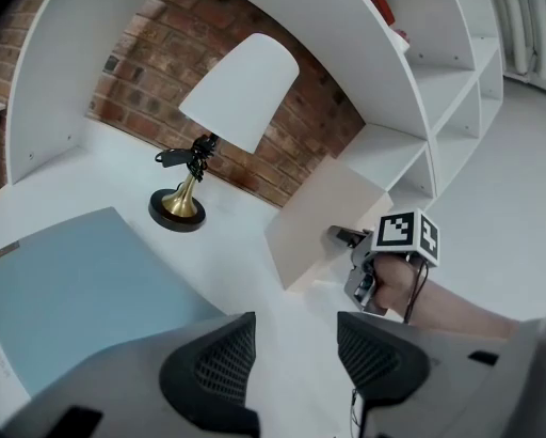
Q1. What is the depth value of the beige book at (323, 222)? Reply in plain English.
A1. I'd say 35.9 centimetres.

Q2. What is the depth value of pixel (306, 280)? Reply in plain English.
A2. I'd say 36.7 centimetres.

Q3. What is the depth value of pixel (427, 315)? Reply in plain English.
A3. I'd say 11.9 centimetres.

